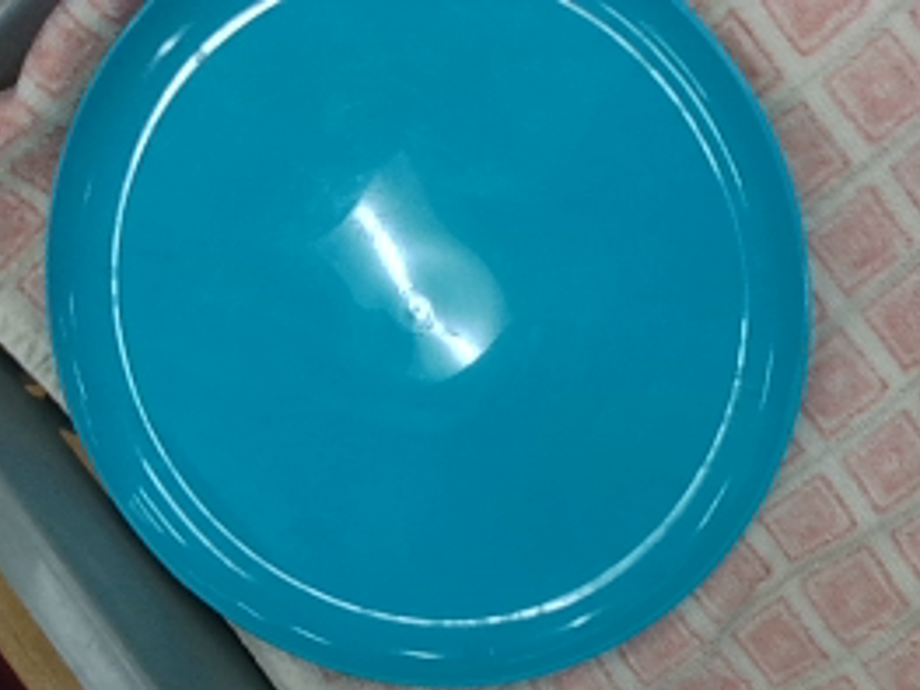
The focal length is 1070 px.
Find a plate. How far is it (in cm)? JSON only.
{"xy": [428, 288], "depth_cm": 24.6}
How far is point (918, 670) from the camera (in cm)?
23.4
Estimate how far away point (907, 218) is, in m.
0.228
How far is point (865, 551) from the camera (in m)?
0.236
